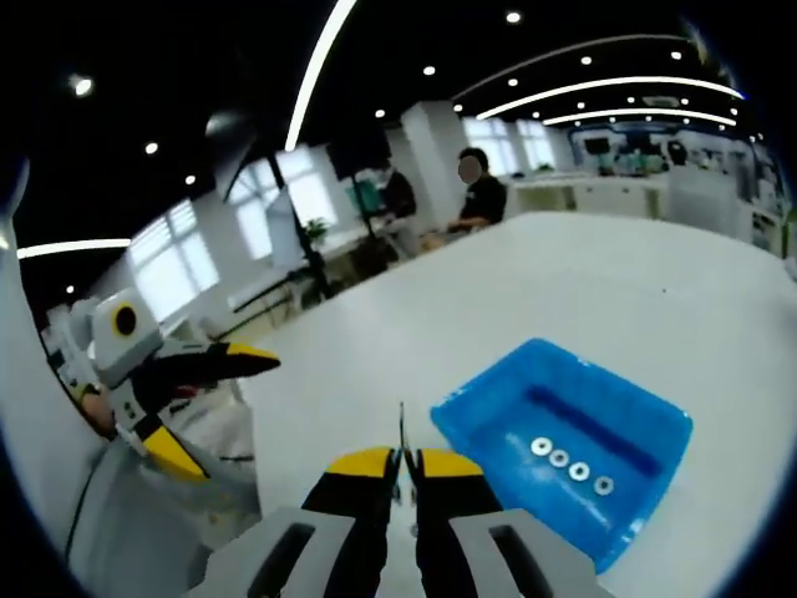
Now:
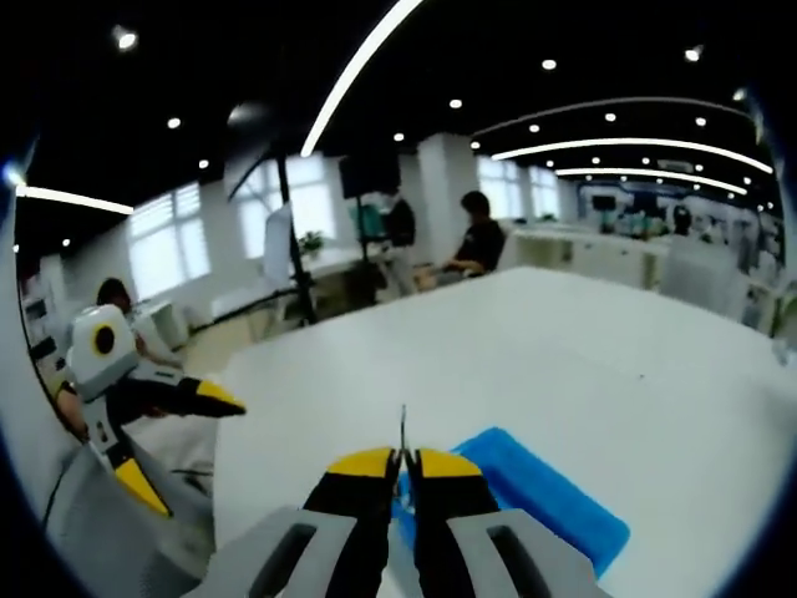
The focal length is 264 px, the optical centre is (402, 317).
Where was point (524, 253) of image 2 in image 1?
[528, 204]
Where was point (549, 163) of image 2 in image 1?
[535, 115]
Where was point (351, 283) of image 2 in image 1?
[361, 262]
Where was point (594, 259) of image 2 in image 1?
[598, 201]
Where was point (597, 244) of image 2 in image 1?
[598, 186]
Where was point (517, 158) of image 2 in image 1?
[502, 115]
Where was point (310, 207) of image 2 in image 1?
[307, 197]
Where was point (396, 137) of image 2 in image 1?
[377, 114]
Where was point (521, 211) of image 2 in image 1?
[516, 165]
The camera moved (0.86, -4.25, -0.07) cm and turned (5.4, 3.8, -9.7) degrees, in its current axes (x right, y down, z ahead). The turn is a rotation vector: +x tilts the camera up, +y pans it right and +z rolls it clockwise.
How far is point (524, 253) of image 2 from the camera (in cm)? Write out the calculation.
Same point in image 1: (528, 204)
Lens distortion: too large to triangulate
Estimated depth: about 290.2 cm
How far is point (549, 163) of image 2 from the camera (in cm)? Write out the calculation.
Same point in image 1: (535, 115)
Lens distortion: too large to triangulate
Estimated depth: about 455.3 cm
